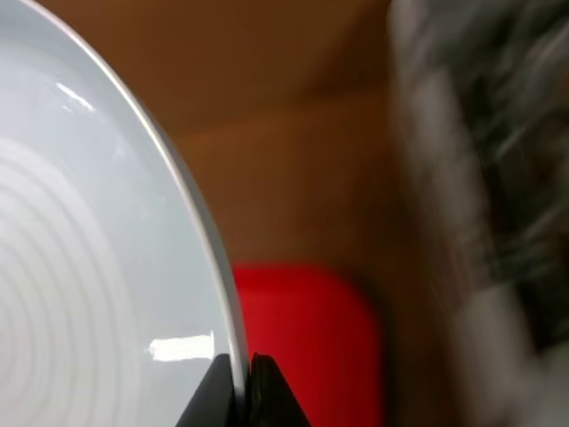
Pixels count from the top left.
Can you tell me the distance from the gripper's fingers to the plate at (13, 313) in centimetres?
roughly 7.5 cm
